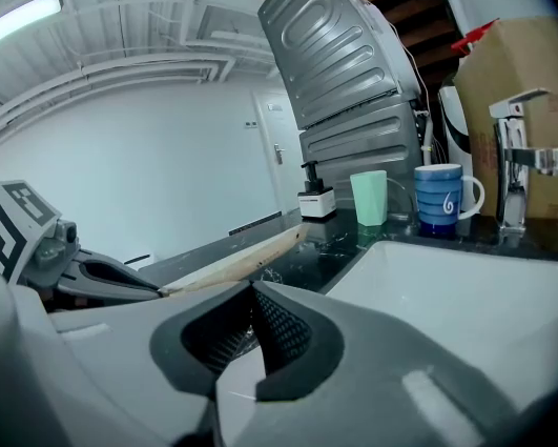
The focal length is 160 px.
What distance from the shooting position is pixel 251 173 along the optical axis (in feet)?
6.929

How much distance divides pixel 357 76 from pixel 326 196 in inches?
18.69

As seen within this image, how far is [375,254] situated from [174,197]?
6.370ft

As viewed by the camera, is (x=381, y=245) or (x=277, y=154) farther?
(x=277, y=154)

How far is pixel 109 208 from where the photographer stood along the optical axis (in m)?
1.161

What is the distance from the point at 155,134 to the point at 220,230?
57.20 inches

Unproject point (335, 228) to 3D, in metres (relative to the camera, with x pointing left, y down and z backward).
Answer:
(-0.111, 0.011, -0.310)

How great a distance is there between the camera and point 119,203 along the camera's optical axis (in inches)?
48.02

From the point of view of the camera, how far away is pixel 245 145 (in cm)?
199.9

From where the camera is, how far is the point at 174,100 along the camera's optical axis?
135.1 cm

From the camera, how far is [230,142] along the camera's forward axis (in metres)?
1.871

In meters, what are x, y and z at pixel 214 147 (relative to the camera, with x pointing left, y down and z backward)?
(0.803, -0.960, -1.765)

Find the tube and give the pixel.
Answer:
(238, 259)

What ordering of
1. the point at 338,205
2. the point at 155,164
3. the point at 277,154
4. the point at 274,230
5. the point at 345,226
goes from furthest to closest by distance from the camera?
the point at 277,154 → the point at 155,164 → the point at 338,205 → the point at 274,230 → the point at 345,226

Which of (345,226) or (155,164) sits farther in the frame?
(155,164)

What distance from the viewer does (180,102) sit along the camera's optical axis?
139.5 centimetres

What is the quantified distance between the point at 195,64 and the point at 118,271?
7.427 ft

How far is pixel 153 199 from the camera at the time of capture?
1447mm
